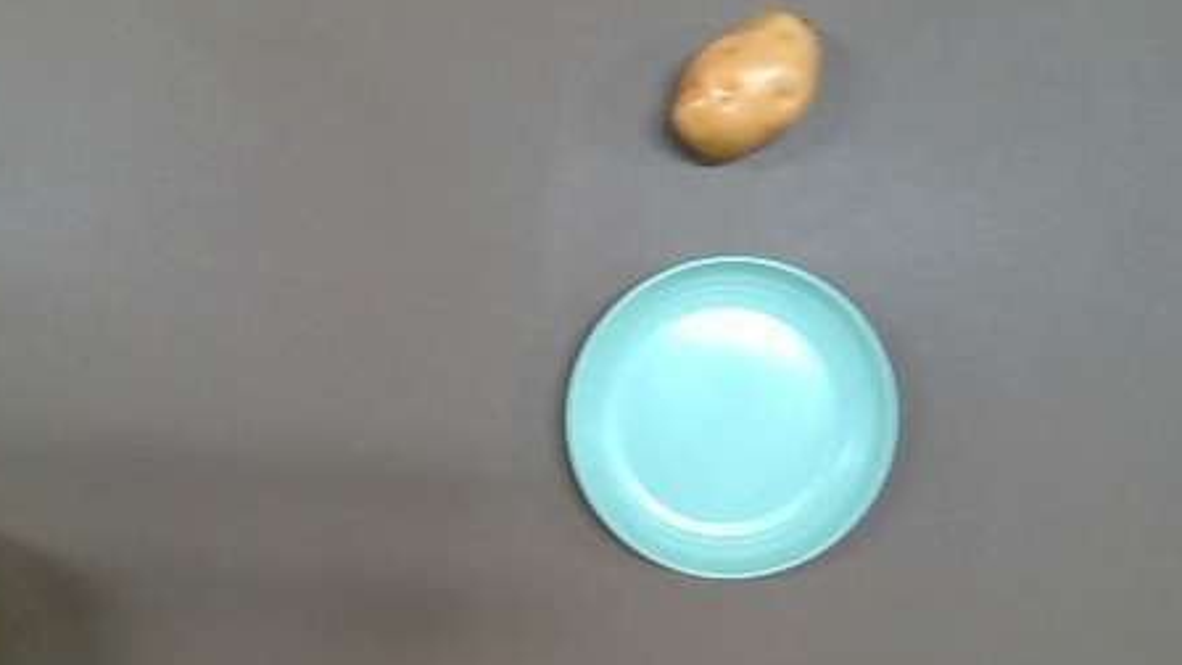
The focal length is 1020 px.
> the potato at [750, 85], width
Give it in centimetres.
About 6.3 centimetres, judging by the image.
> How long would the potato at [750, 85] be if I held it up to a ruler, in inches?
3.7 inches, roughly.
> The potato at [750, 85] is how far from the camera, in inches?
I'd estimate 22.6 inches.
